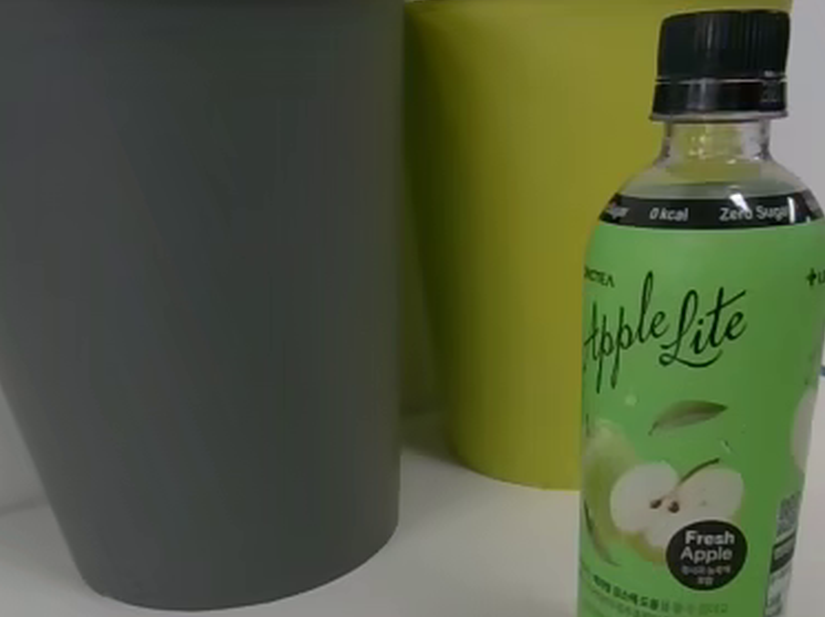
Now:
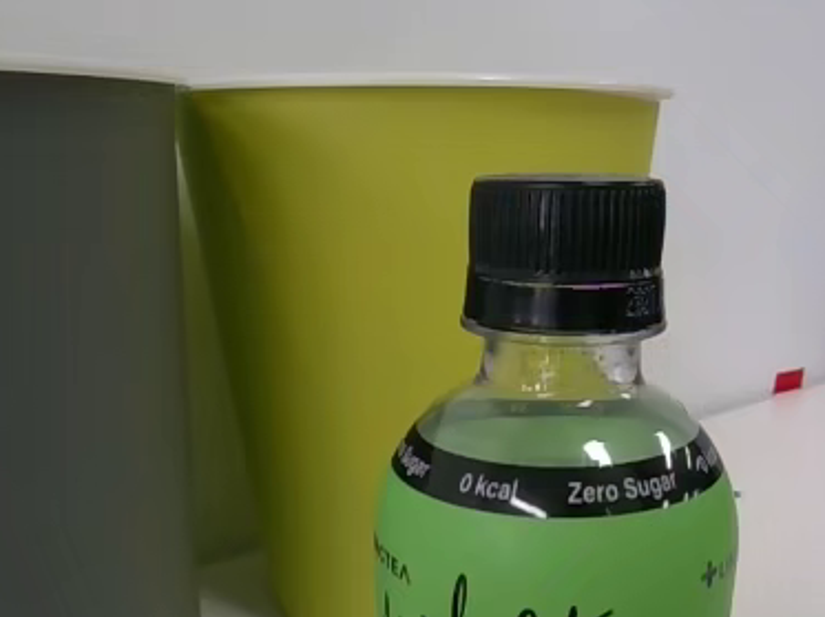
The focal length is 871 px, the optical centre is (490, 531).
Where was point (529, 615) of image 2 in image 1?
[693, 295]
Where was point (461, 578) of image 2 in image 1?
[649, 274]
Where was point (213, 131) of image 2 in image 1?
[425, 35]
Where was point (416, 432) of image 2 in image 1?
[618, 194]
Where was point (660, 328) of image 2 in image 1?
[783, 114]
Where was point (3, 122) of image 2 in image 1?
[312, 16]
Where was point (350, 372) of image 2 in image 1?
[526, 232]
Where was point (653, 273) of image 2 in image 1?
[780, 76]
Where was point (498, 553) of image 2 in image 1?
[674, 254]
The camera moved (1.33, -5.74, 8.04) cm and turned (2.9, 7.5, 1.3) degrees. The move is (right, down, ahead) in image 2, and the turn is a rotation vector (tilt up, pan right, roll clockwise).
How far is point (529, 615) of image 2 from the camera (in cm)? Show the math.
Match in image 1: (693, 295)
Lens distortion: small
With the camera's turn undone = (693, 295) rotated by (-2.9, -7.5, -1.3) degrees = (569, 343)
Disparity in y = 343 - 615 = -272 px
Pixels from centre = 343 - 531 = -188 px
Depth = (focal length · move down - pixels from centre · move ahead) / disparity = (871 · (-5.74) - (-188) · 8.04) / (-272) = (-4999.54 - (-1511.52)) / (-272) = -3488.02 / (-272) = 12.8 cm
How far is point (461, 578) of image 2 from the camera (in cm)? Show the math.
Match in image 1: (649, 274)
Lens distortion: small
With the camera's turn undone = (649, 274) rotated by (-2.9, -7.5, -1.3) degrees = (527, 323)
Disparity in y = 323 - 578 = -255 px
Pixels from centre = 323 - 531 = -208 px
Depth = (focal length · move down - pixels from centre · move ahead) / disparity = (871 · (-5.74) - (-208) · 8.04) / (-255) = (-4999.54 - (-1672.32)) / (-255) = -3327.22 / (-255) = 13.0 cm
